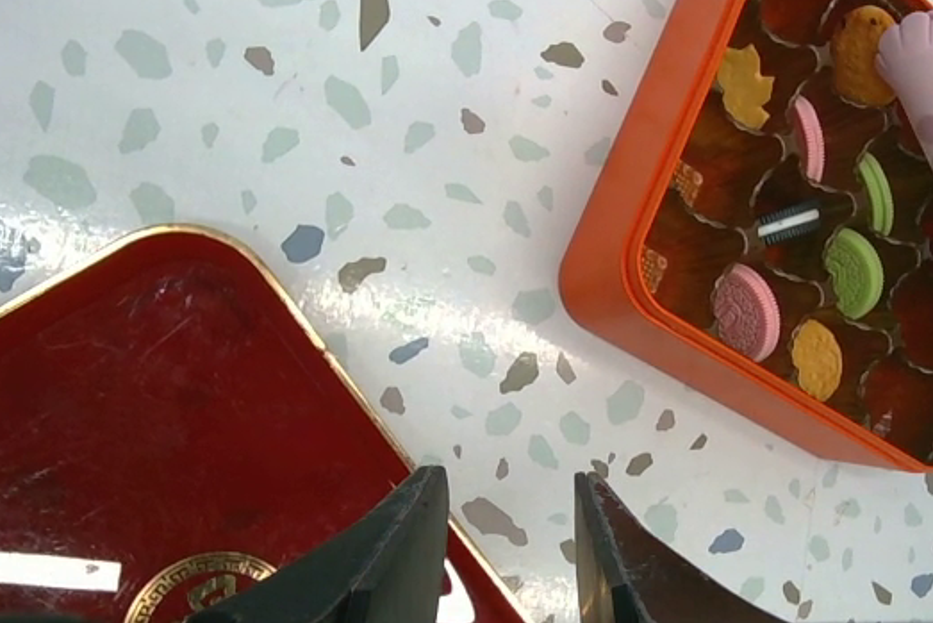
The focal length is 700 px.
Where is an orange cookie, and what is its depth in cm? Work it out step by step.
Position in the image: (864, 25)
Edges: (863, 6), (863, 102)
Apparent span = 102 - 6 = 96 px
Actual span ≈ 3.8 cm
Depth = focal length × actual span / apparent span = 700 × 3.8 / 96 = 27.7 cm
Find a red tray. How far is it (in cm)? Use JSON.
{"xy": [166, 427], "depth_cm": 22.9}
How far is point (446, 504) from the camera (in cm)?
14.4
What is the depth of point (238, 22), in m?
0.240
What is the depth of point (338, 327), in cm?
25.3
